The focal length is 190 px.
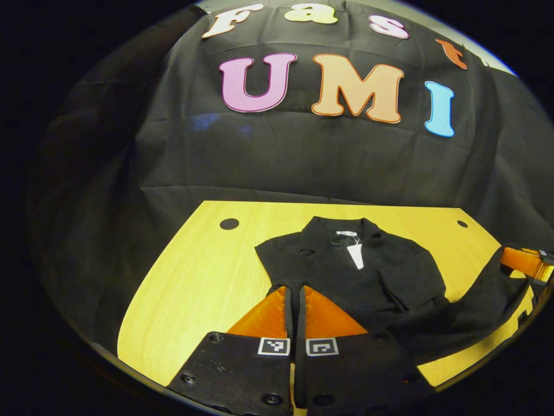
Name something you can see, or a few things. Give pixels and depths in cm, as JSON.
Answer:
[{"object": "yellow wooden desk", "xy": [188, 277], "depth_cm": 30.6}, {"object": "small white tag", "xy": [355, 254], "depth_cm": 35.8}]

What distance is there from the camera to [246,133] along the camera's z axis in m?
0.635

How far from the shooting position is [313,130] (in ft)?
1.930

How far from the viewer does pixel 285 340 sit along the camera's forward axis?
0.208 ft

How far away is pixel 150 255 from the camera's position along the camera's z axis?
0.699 metres

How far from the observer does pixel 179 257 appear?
1.154ft

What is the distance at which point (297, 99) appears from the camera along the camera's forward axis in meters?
0.539

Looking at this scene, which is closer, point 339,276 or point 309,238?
point 339,276

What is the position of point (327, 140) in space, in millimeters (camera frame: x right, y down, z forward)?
(176, -277, 598)

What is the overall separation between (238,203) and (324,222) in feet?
0.938

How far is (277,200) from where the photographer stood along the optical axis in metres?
0.757

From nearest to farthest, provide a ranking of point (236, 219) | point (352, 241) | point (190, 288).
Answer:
point (190, 288) → point (352, 241) → point (236, 219)

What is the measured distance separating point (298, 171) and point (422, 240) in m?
0.509

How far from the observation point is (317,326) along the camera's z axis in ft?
0.264

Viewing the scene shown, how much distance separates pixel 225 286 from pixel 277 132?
1.899ft

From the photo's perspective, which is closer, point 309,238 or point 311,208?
point 309,238

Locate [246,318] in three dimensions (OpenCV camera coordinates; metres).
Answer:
(-0.021, 0.075, 0.090)

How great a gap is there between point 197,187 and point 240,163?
0.781 feet
